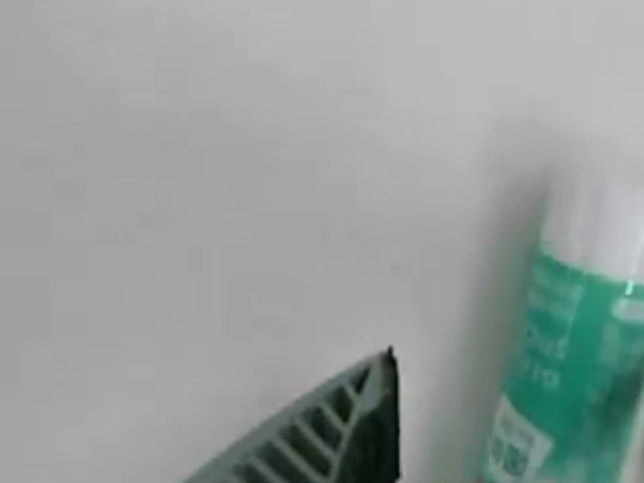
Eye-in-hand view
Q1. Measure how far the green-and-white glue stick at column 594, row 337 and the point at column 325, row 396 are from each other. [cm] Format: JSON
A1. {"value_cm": 3.9}

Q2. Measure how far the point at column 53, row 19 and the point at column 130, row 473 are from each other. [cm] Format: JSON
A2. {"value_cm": 7.4}

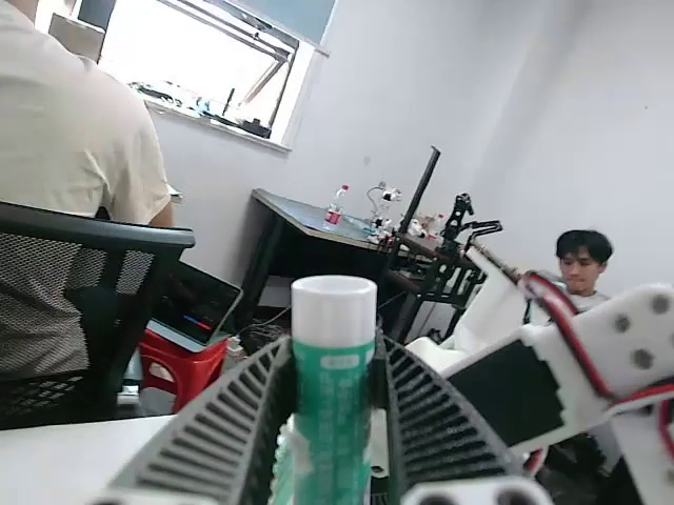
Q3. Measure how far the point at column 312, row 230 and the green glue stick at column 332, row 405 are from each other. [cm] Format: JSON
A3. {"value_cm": 203.7}

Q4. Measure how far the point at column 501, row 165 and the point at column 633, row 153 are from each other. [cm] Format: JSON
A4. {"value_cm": 74.5}

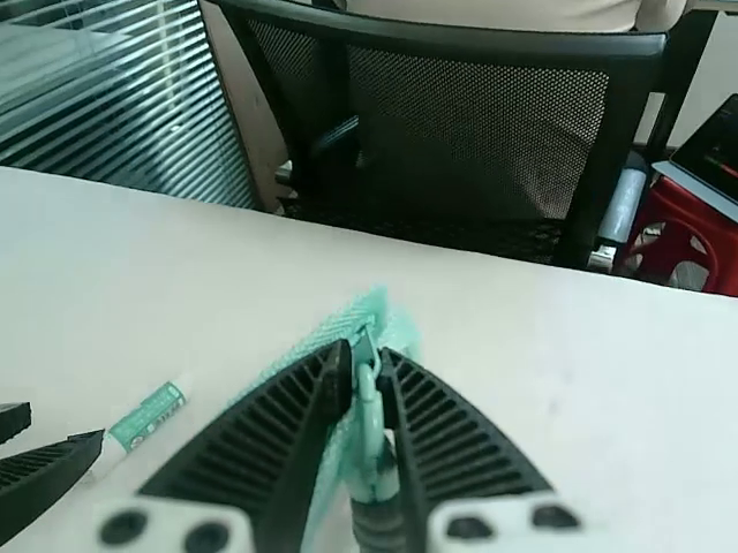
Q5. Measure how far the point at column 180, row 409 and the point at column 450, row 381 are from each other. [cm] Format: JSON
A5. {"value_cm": 16.7}

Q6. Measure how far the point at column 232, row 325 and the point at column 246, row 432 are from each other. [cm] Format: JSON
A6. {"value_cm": 26.9}

